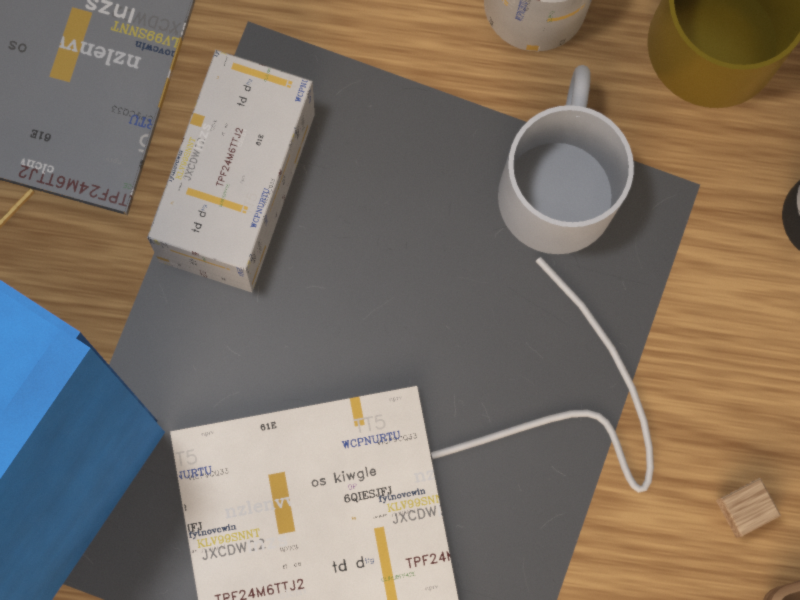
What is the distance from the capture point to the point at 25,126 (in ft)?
3.765

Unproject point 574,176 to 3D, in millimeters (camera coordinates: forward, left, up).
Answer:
(1156, -113, 80)

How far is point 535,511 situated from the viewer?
111.9 centimetres

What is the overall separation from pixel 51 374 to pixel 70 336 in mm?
19

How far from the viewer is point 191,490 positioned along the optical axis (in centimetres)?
110.4

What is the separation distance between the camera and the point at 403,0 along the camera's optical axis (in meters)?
1.181

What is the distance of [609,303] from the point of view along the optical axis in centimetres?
114.6

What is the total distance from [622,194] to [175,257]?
27.8 cm

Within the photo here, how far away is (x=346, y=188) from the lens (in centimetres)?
115.5

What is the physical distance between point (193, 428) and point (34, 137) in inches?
8.50

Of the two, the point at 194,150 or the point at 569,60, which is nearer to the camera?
the point at 194,150

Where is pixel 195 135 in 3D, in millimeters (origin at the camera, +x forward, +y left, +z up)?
(1083, 124, 100)

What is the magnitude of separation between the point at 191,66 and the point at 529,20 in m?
0.225

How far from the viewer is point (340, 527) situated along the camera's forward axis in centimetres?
110.3

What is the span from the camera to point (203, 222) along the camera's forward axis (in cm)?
107.3
